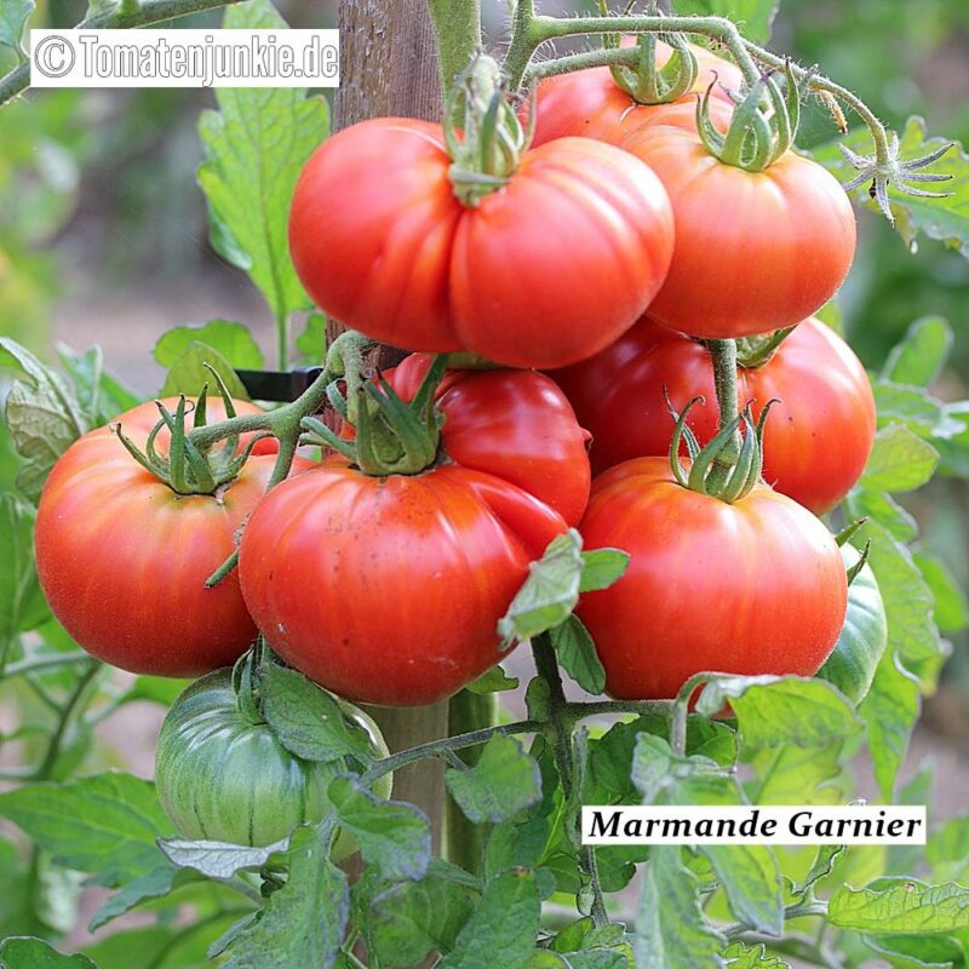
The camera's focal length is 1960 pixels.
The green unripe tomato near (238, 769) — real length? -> 65 mm
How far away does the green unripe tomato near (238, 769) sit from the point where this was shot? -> 544 mm
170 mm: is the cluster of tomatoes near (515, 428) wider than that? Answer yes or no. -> yes
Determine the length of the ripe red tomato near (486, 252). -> 93 mm
